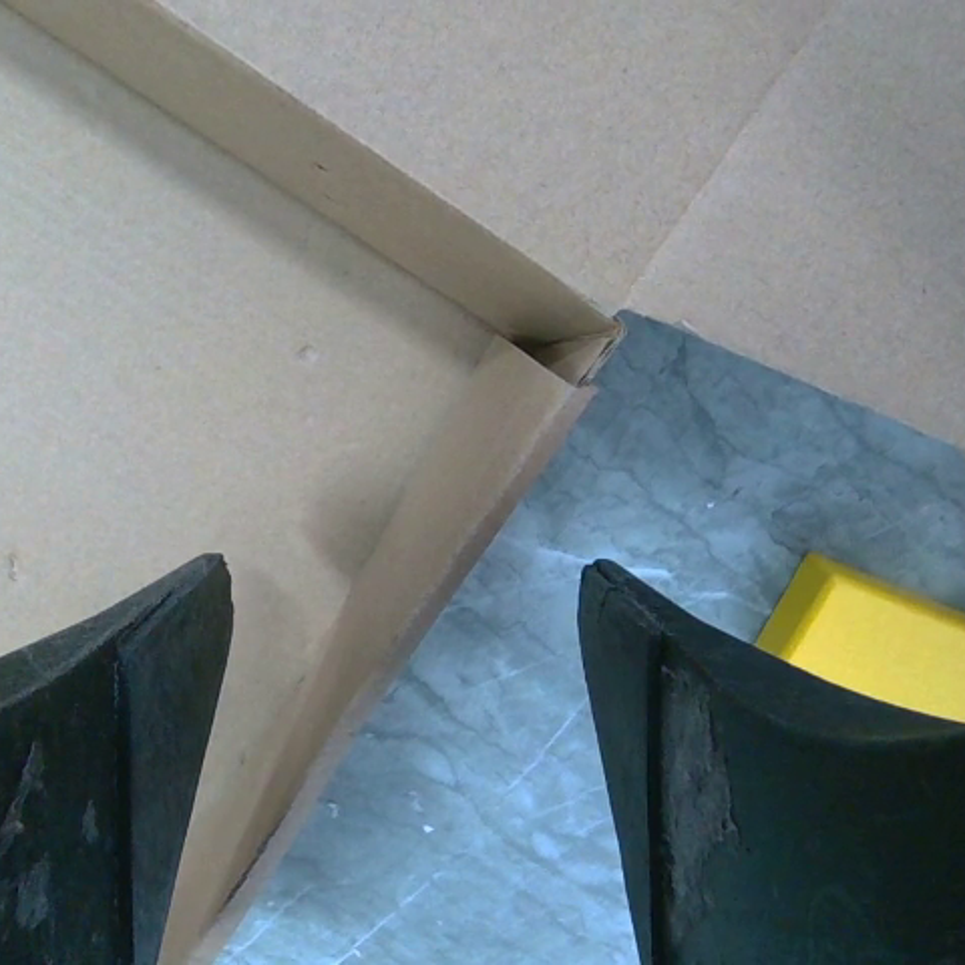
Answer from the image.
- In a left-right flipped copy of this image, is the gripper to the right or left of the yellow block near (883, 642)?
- Right
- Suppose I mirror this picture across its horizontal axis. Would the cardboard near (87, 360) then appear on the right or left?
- Left
